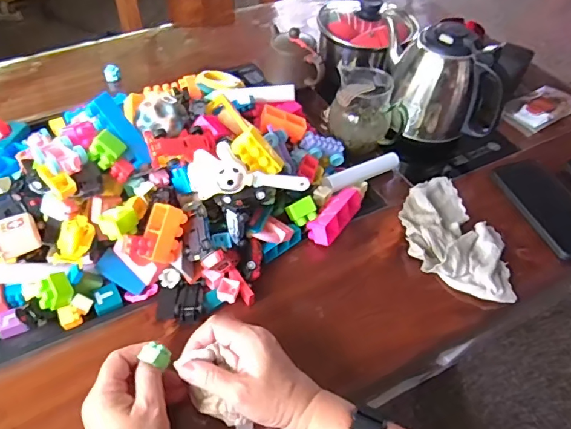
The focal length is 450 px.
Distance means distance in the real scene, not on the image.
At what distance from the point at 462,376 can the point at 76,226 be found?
1.11 m

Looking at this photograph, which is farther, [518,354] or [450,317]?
[518,354]

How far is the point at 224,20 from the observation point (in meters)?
1.21

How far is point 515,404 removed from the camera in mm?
1165

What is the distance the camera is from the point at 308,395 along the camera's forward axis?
0.37 meters

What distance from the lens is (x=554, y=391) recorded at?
1.23 meters

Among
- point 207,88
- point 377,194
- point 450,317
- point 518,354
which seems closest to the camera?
point 450,317

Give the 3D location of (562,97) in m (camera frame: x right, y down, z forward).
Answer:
(0.442, -0.183, 0.775)

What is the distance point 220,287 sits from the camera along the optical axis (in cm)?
48.5

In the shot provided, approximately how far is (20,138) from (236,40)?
0.47 meters

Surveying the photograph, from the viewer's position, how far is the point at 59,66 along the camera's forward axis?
2.636ft

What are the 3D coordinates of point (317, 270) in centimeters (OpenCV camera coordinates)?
(3.7, 6.9, 53.7)

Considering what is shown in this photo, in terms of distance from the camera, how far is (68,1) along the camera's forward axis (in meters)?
2.38

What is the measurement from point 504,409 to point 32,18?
8.855 ft

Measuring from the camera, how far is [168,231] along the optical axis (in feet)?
1.53

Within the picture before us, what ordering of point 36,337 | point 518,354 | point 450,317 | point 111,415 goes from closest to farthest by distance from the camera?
point 111,415
point 36,337
point 450,317
point 518,354

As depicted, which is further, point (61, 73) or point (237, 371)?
point (61, 73)

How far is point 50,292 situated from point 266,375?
25.3 centimetres

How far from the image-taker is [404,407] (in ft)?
3.70

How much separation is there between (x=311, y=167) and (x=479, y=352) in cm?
91.9

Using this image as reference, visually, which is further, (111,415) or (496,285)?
(496,285)

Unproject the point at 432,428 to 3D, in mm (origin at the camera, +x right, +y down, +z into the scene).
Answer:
(359, 531, 1098)

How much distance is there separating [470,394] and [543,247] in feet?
2.47
